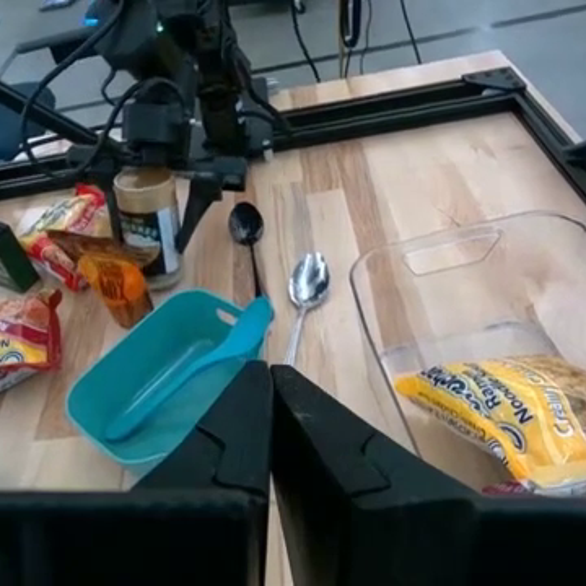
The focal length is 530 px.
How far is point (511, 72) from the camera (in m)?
0.70
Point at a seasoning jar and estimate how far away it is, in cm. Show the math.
Pixel: (144, 186)
Edges: (142, 169), (156, 288)
Size in the image = √((156 − 142)² + (288 − 169)²) = 120 px
Actual size ≈ 12.2 cm
Distance = focal length × actual size ÷ size in the image = 530 × 12.2 ÷ 120 = 53.9 cm
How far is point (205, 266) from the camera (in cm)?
57.6
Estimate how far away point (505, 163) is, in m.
0.60
